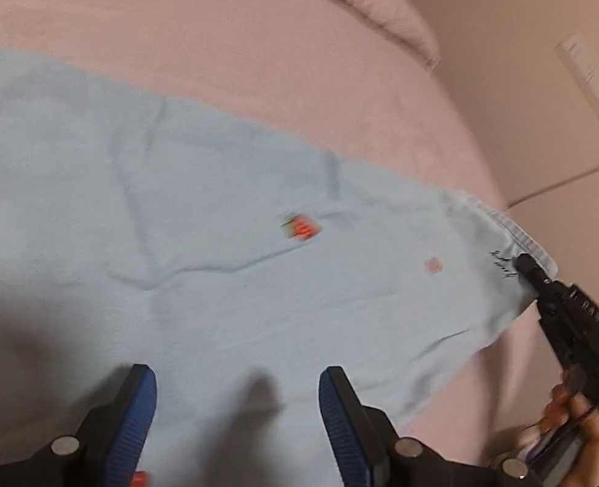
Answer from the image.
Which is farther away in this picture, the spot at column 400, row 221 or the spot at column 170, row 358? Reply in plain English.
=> The spot at column 400, row 221 is further away.
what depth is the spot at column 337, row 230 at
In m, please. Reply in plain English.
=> Approximately 0.235 m.
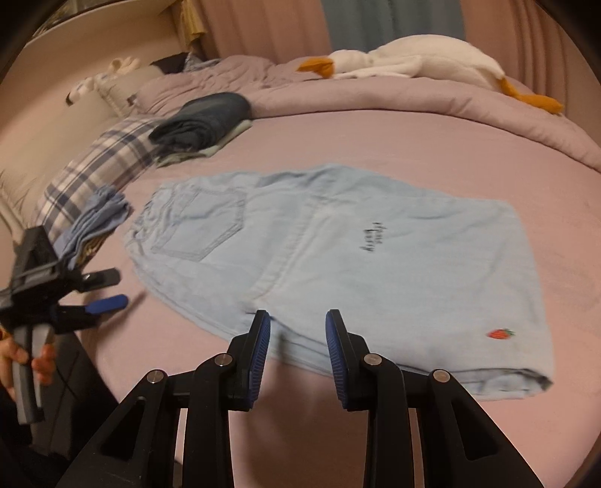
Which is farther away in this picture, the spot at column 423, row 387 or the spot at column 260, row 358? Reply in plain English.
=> The spot at column 260, row 358 is further away.
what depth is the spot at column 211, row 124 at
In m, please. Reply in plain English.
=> Approximately 0.420 m.
